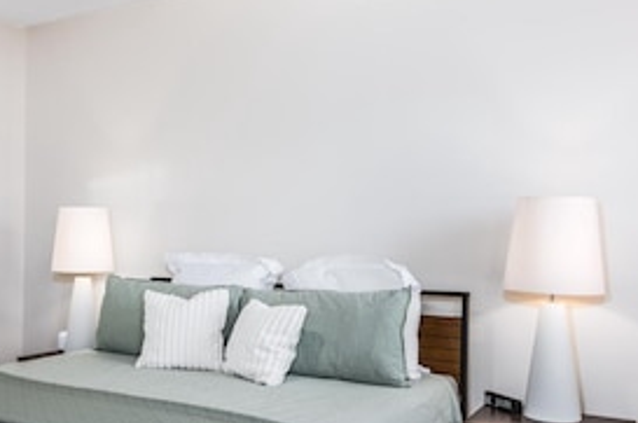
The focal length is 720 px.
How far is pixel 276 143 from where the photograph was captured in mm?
4171

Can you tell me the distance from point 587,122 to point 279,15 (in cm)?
176

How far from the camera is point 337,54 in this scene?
400cm

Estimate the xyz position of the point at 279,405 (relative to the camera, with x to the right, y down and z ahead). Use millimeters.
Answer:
(-157, 725, 2659)

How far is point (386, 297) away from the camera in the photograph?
321 cm

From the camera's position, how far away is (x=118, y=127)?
4747mm

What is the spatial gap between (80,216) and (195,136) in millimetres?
896

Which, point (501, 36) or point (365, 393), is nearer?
point (365, 393)

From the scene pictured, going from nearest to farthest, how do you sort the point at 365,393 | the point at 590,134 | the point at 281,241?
the point at 365,393
the point at 590,134
the point at 281,241

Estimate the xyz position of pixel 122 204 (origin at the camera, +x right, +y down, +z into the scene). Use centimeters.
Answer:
(-133, -5, 471)

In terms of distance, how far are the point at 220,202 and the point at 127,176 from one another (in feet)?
2.60

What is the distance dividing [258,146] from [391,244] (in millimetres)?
1003

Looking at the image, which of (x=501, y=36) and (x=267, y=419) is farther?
(x=501, y=36)

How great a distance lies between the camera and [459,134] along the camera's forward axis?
369cm

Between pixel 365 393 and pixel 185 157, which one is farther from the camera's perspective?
pixel 185 157

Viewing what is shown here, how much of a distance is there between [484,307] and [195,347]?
4.62ft

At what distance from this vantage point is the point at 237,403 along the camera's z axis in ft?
8.79

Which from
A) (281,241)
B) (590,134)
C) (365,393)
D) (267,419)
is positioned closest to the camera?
(267,419)

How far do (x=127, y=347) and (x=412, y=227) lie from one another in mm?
1586

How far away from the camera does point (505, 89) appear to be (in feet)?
11.9

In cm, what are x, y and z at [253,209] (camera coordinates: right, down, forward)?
(-40, -1, 422)

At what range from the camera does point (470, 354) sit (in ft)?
11.8

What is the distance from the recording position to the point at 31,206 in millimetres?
5155
